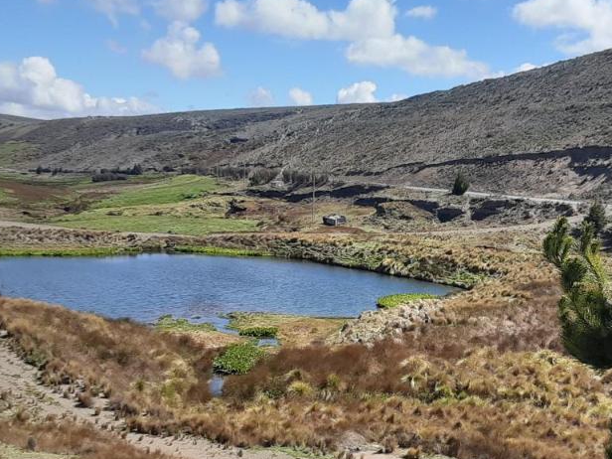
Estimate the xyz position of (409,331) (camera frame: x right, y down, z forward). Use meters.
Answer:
(4.46, 4.37, 29.47)

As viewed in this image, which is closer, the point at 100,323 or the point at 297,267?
the point at 100,323

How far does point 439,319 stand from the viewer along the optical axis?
31141 millimetres

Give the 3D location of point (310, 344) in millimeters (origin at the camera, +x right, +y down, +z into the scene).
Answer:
(222, 4938, 29883)

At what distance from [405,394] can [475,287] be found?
23196mm

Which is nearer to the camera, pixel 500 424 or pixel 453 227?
pixel 500 424

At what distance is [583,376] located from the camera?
71.5 feet

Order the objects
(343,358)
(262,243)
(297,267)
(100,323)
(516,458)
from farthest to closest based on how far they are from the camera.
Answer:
(262,243), (297,267), (100,323), (343,358), (516,458)

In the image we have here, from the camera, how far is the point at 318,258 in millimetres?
61552

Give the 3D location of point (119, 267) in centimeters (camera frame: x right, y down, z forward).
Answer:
(-1418, 316, 5678)

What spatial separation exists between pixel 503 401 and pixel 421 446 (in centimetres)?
512

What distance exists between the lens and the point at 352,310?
4134 cm

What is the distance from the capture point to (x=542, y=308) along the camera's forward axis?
31200 mm

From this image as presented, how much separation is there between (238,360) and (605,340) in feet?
75.2

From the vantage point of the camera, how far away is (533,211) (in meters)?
69.0

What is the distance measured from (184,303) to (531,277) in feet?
71.0

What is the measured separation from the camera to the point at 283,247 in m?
67.0

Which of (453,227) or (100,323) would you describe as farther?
(453,227)

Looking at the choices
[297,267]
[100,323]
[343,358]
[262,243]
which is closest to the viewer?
[343,358]

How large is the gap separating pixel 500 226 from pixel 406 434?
5555 cm

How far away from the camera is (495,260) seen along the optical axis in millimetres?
52525

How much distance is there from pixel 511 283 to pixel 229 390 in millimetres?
23014

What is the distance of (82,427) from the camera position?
15873mm
